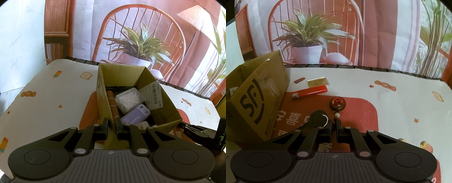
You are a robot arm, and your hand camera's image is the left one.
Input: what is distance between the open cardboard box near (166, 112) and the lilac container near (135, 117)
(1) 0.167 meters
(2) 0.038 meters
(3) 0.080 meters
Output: (3) 0.080 meters
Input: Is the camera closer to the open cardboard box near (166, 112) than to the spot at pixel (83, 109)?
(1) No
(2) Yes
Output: (2) Yes
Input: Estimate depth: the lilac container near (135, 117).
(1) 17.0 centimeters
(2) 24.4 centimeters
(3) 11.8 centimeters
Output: (2) 24.4 centimeters
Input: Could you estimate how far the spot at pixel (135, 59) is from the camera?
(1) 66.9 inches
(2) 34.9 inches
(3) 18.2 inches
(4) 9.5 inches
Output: (3) 18.2 inches
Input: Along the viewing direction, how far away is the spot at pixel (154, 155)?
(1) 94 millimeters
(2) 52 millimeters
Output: (2) 52 millimeters
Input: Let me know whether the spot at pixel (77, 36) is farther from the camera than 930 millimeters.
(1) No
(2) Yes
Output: (1) No
